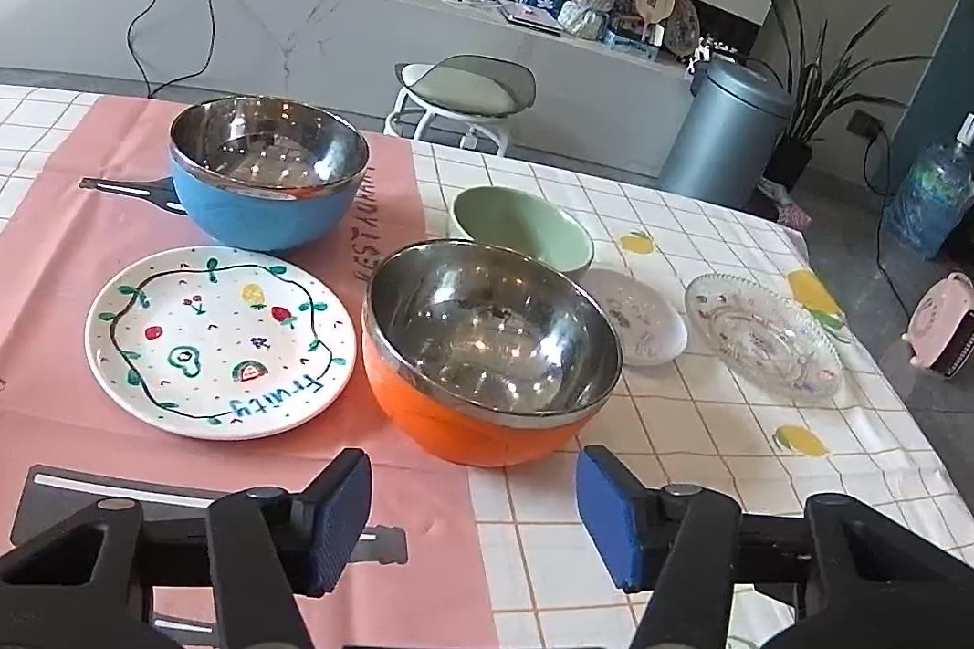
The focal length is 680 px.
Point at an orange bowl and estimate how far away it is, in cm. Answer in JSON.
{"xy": [489, 353], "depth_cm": 34.7}
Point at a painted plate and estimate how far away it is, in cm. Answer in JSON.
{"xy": [222, 342], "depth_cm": 33.7}
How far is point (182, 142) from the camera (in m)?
0.381
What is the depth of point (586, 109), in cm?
162.3
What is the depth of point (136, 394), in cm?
29.0
